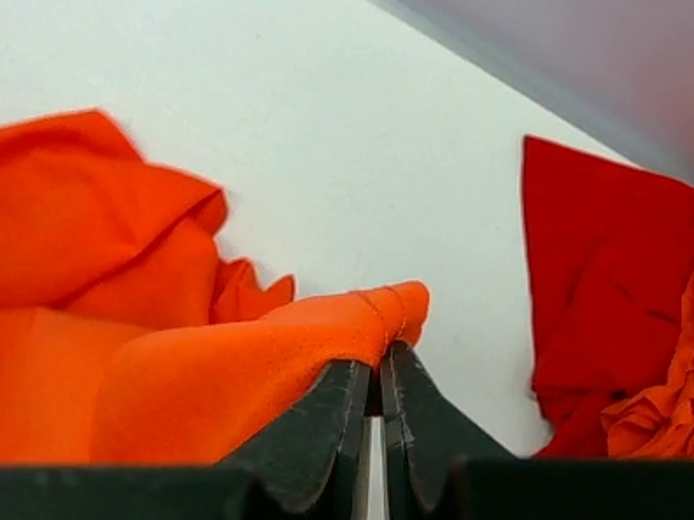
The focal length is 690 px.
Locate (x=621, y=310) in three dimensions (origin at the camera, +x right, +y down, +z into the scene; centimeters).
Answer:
(21.9, 4.1, 54.3)

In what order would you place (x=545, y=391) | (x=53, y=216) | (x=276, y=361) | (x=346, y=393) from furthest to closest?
(x=545, y=391)
(x=53, y=216)
(x=276, y=361)
(x=346, y=393)

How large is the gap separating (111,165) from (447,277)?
0.27 meters

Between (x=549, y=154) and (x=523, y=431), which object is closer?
(x=523, y=431)

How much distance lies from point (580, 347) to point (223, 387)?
419mm

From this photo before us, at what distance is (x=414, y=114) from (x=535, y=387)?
248 mm

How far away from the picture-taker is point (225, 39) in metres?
0.57

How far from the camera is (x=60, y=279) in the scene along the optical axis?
0.47 m

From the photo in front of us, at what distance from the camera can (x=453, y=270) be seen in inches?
21.92

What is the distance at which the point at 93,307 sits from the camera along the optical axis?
0.47 metres

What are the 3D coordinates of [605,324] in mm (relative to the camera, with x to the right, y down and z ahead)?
(202, 51, 532)

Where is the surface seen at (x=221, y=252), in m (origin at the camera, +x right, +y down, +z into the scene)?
(-0.092, -0.005, 0.514)

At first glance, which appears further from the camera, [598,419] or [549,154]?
[549,154]

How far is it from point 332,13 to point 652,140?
0.32 meters

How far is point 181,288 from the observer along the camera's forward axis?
0.48 m

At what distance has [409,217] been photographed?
0.56 meters

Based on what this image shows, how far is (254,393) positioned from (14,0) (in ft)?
1.63

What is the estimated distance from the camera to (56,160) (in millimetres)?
485

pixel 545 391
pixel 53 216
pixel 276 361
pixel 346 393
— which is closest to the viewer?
pixel 346 393

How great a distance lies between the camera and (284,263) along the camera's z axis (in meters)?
0.52

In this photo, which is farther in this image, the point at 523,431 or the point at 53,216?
the point at 523,431

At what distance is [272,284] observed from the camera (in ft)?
1.69

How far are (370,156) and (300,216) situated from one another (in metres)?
0.08
